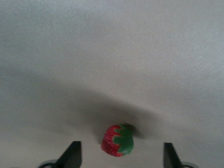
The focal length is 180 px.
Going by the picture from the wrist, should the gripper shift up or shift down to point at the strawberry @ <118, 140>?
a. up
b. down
a.
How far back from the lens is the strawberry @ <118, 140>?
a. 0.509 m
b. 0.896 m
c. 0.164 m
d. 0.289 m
c.
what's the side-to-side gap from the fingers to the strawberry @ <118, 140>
left: 0.004 m
